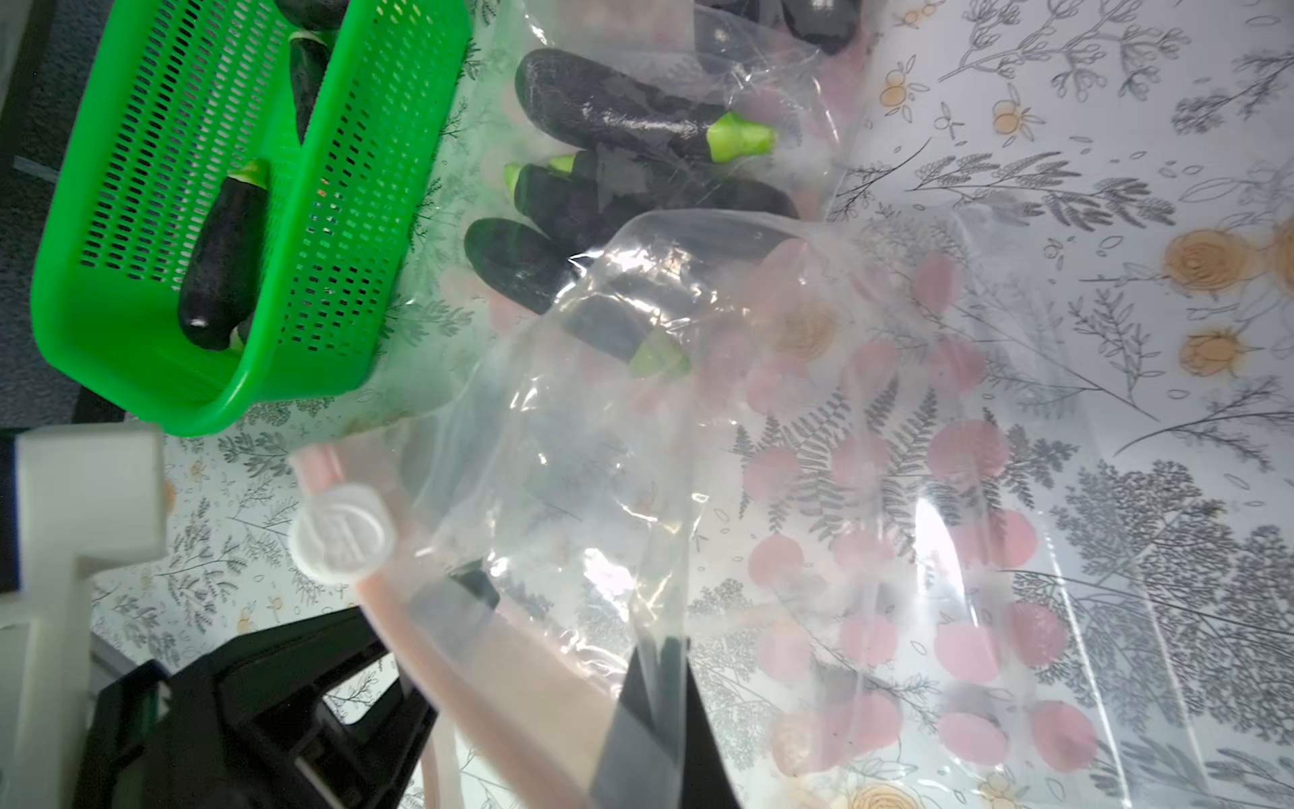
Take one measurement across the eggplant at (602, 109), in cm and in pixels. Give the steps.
Physical size ≈ 14.2 cm
Opposite edges: (515, 79), (737, 157)
Apparent size = √((737 - 515)² + (157 - 79)²) = 235 px
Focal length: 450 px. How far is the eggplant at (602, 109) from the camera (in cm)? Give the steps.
Depth = focal length · physical size / apparent size = 450 · 14.2 / 235 = 27.2 cm
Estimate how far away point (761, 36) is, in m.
0.255
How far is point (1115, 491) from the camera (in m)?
0.205
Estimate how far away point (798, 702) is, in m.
0.235
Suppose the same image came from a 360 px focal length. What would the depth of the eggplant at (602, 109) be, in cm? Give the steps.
Depth = focal length · physical size / apparent size = 360 · 14.2 / 235 = 21.8 cm
